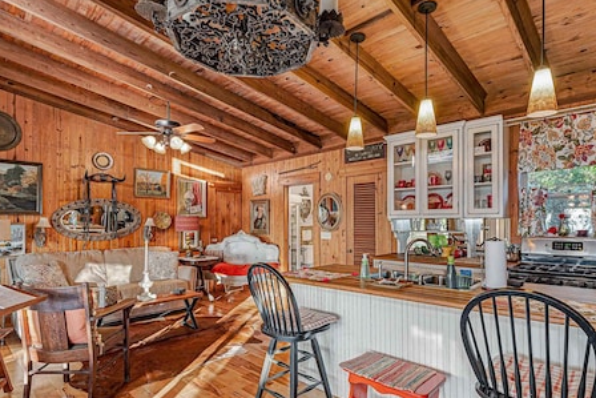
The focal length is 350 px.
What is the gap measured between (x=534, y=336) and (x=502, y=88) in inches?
127

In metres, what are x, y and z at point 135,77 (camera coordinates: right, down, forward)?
(-1.94, -1.42, 4.25)

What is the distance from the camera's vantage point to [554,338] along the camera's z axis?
65.9 inches

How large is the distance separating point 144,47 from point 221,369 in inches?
129

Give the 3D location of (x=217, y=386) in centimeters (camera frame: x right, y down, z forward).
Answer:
(-65, 150, 271)

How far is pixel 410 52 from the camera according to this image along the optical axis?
3.51m

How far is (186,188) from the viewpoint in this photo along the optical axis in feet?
22.2

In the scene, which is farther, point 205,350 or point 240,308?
point 240,308

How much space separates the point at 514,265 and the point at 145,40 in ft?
14.3

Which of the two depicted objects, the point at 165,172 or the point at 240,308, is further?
the point at 165,172

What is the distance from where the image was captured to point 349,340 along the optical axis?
247cm

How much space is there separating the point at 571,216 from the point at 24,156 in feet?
22.5

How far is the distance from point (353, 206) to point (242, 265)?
7.55 ft

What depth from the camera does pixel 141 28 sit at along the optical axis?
306 cm

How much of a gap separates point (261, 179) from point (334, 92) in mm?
3390

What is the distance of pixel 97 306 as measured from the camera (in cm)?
317

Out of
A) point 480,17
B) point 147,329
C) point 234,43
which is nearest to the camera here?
point 234,43

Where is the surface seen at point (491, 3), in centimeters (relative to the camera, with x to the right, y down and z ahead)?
(147, -148, 277)

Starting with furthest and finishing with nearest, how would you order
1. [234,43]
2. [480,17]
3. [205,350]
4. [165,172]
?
[165,172], [205,350], [480,17], [234,43]

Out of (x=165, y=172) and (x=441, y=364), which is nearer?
(x=441, y=364)

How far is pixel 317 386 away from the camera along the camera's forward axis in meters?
2.50

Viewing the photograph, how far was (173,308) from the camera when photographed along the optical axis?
194 inches

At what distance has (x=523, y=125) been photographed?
384 cm
